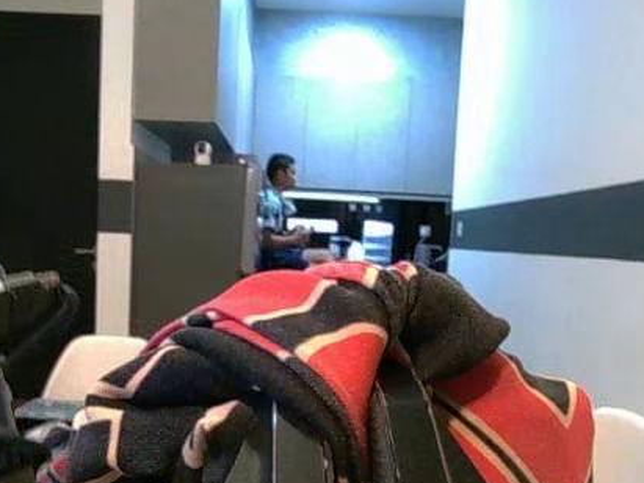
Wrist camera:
* **the surface at column 312, row 328 distance to camera:** 92 mm
* **the surface at column 18, row 287 z-depth:** 226 mm
* **more distant: the surface at column 582, row 405 or the surface at column 86, row 416:** The surface at column 582, row 405
* **the surface at column 290, row 366 depth value:** 83 mm
* **the surface at column 206, row 433 vs the surface at column 574, row 397 farther:** The surface at column 574, row 397
* **point-to-point distance the surface at column 18, row 287–the surface at column 206, row 433:** 168 mm
